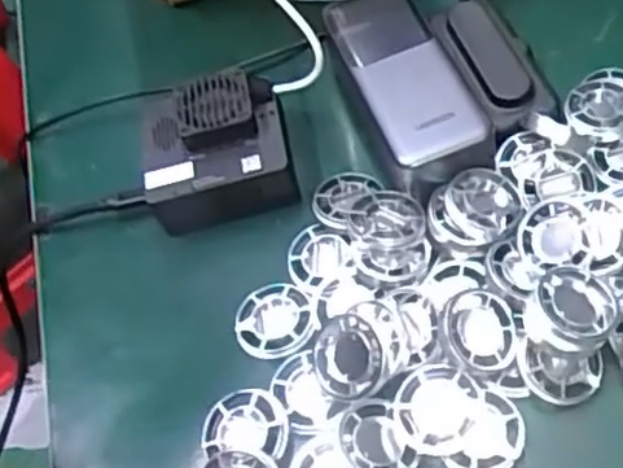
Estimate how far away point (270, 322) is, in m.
0.400
